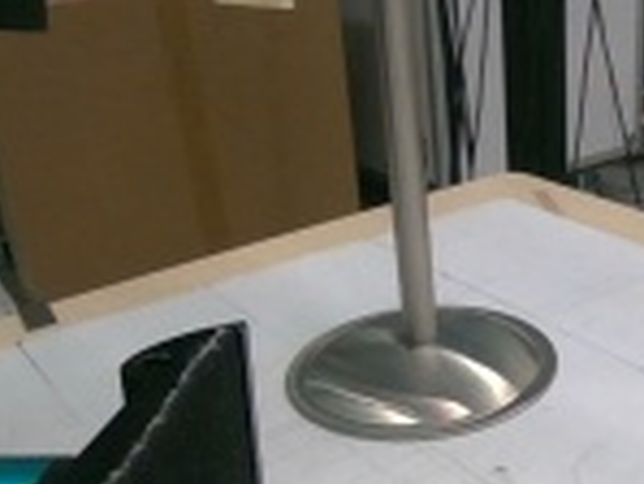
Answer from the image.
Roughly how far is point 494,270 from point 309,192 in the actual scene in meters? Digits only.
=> 1.4
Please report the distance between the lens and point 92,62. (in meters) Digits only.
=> 1.8
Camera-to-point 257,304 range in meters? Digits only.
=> 0.6
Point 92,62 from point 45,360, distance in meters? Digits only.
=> 1.3
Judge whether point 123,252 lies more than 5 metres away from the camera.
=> No.
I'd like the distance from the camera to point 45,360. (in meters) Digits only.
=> 0.6
